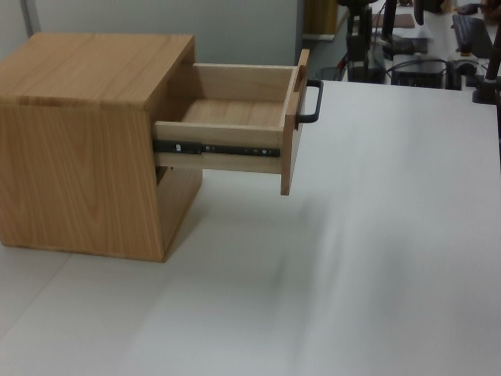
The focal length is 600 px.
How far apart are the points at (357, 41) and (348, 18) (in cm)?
5.5
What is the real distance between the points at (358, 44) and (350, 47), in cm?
1.5
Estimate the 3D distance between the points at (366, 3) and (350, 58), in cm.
8.8
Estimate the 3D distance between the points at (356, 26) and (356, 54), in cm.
5.0
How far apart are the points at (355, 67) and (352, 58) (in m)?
0.028
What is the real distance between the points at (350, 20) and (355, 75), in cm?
10.0
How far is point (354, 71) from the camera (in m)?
1.016
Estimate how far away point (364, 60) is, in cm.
100.7
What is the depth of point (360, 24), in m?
0.951
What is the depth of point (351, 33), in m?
0.944
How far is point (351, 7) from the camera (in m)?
0.944
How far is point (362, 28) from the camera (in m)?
0.961
